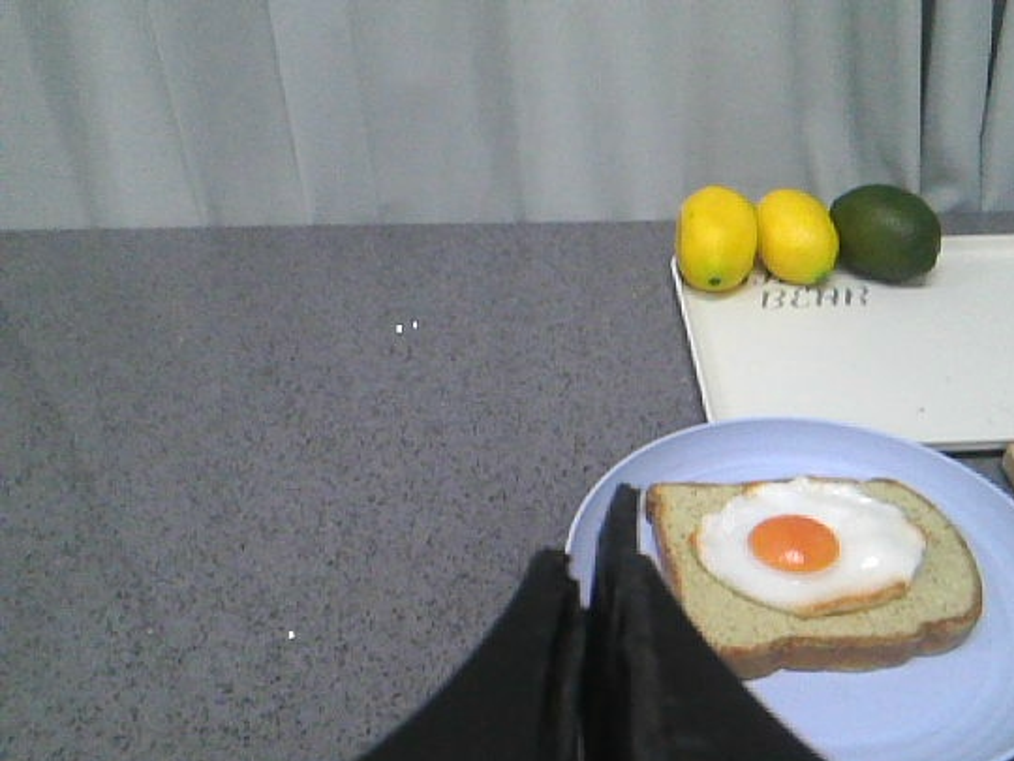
open gripper how much for the fried egg? No need to be exact. Answer in a sentence. It measures about 10 cm.
The fried egg located at (812, 549) from the pale blue plate located at (996, 696), distance? No need to be exact. Tell me briefly. Looks like 9 cm.
How far into the scene is the fried egg, counting from the camera? No need to be exact. Answer in a sentence. I'd estimate 42 cm.
For this photo, is the white tray or the pale blue plate closer to the camera? Tell me briefly. Closer: the pale blue plate
